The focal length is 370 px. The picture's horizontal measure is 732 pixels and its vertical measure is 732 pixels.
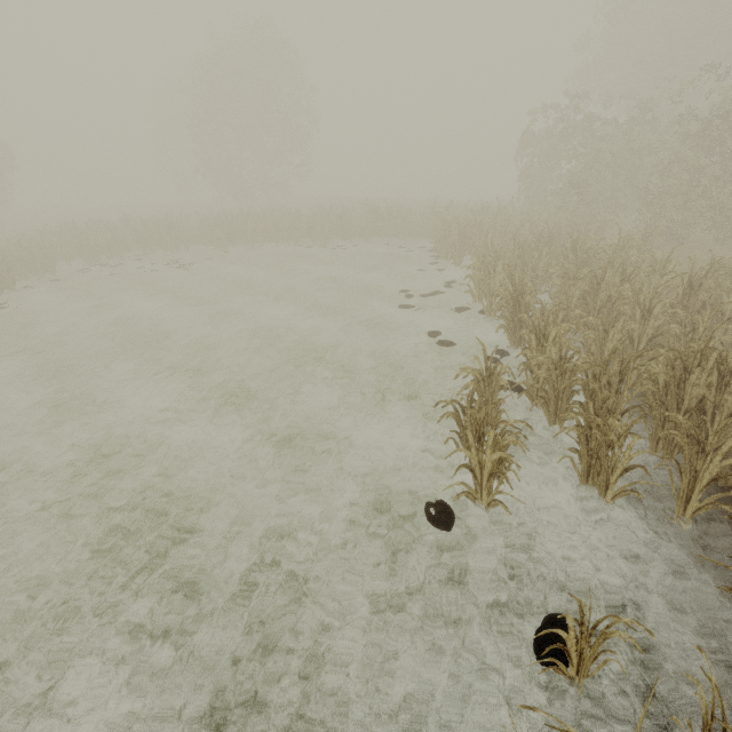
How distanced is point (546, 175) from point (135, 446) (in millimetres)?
22877

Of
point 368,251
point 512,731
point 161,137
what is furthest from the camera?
point 161,137

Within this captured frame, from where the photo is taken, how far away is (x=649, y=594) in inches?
152

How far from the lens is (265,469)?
6.21m

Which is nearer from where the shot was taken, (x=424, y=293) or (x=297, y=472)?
(x=297, y=472)

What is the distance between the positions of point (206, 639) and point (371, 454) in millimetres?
3319

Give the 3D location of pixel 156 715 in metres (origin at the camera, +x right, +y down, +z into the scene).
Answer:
(-1.99, 3.31, 3.47)

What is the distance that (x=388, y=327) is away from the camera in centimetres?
1093

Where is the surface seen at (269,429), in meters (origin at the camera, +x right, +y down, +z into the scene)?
(-1.88, 1.24, 7.13)

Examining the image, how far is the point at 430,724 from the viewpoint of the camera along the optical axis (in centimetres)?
322

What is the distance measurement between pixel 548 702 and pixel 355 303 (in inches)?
438

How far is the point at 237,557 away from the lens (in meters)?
4.84

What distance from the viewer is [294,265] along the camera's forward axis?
58.1 ft

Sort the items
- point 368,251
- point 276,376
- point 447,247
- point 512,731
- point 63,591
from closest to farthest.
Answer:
point 512,731, point 63,591, point 276,376, point 447,247, point 368,251

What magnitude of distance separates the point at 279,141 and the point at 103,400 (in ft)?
104

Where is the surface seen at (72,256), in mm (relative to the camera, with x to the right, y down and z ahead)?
(-17121, -6374, 21359)

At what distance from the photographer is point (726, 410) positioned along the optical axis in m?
4.62

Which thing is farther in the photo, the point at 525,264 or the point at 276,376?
the point at 525,264

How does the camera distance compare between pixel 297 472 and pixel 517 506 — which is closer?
pixel 517 506

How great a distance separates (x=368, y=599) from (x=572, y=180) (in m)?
19.9

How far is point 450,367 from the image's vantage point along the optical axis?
8633mm

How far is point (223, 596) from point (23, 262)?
2011 cm
